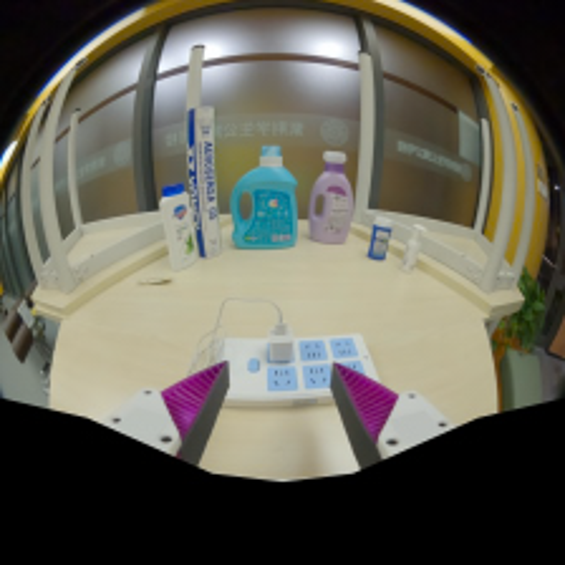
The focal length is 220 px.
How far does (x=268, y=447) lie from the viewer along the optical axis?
18.8 centimetres

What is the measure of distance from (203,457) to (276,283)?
1.166ft

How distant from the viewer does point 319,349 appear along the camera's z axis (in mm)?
278

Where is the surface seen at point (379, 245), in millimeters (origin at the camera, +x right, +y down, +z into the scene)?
(257, -95, 543)

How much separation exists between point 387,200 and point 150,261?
985 millimetres

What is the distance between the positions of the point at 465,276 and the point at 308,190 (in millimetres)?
688

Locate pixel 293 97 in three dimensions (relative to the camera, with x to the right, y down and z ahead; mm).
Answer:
(44, -733, 640)

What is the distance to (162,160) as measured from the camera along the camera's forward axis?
748mm

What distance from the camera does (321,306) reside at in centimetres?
40.2

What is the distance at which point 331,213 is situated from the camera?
59.0 centimetres

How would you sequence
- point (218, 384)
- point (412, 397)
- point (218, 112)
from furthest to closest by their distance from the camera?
point (218, 112) → point (218, 384) → point (412, 397)

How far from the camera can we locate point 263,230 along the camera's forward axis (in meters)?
0.569

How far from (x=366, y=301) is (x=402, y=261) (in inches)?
8.10

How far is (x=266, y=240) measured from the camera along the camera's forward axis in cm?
58.3

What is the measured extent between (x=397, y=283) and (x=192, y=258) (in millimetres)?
504

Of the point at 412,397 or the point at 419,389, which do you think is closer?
the point at 412,397

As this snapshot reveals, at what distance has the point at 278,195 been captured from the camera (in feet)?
1.728

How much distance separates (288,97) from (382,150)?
43.1 cm

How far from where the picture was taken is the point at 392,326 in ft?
1.162

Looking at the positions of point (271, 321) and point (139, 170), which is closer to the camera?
point (271, 321)

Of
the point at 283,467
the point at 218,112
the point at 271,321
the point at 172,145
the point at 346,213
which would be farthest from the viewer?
the point at 172,145

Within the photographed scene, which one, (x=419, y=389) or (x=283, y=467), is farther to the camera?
(x=419, y=389)

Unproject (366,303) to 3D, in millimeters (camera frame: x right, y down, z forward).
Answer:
(164, 43, 409)
